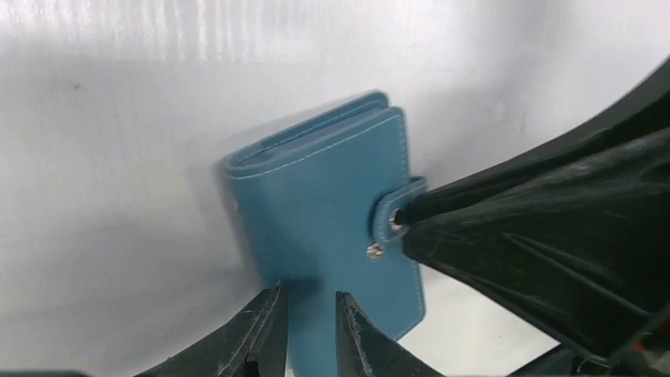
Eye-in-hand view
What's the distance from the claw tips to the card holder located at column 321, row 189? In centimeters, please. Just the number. 3.9
